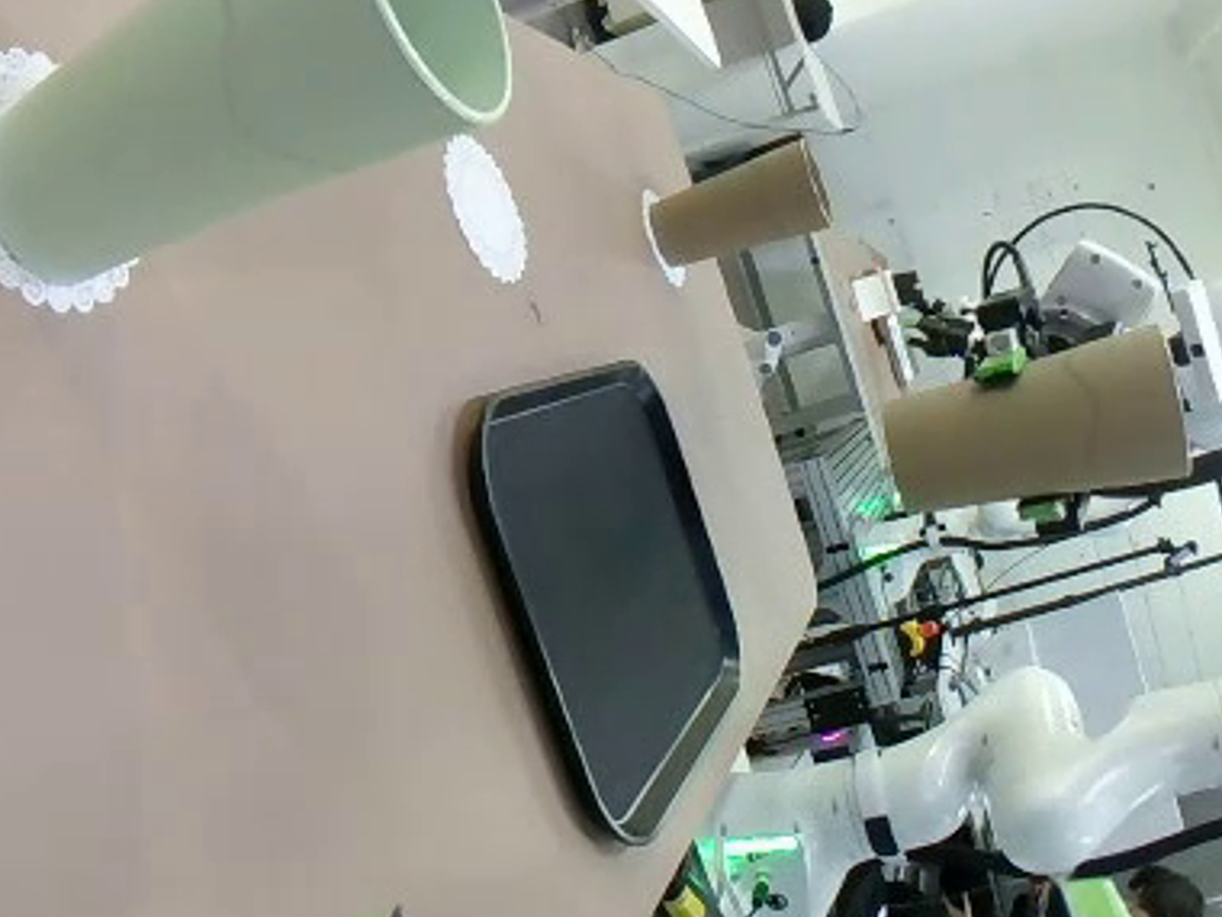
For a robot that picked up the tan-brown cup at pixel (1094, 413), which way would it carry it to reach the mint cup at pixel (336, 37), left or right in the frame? left
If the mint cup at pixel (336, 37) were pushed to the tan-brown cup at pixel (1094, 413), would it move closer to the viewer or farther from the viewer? farther
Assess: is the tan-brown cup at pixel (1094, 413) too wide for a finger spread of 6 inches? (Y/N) N.
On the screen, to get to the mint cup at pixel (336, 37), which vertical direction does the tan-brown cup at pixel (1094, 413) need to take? up
